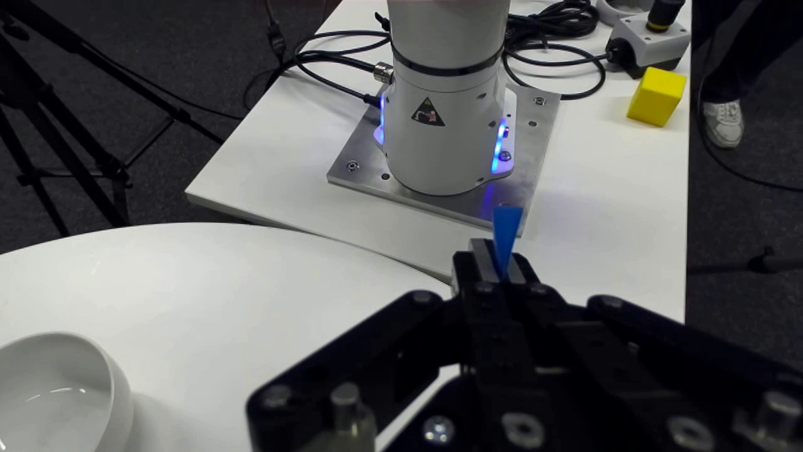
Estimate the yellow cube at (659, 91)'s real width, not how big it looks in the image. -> It measures about 53 mm.
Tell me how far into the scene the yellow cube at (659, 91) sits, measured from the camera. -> It's 555 mm away.
